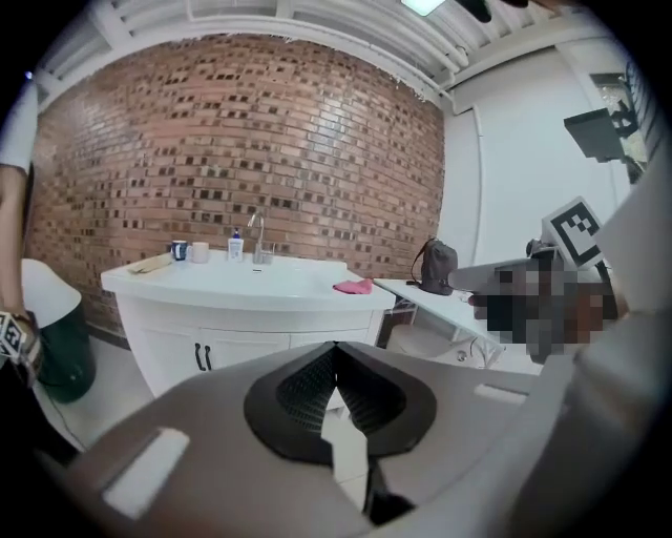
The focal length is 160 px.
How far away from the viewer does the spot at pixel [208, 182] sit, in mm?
Its depth is about 644 millimeters.
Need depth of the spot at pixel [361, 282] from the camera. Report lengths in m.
Roughly 0.681 meters.
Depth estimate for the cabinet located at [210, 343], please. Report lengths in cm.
That's 40.4 centimeters.
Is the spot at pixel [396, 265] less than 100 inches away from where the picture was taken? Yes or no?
yes
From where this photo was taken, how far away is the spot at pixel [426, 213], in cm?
Somewhere near 119.6 centimeters.
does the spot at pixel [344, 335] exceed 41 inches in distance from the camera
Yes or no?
no
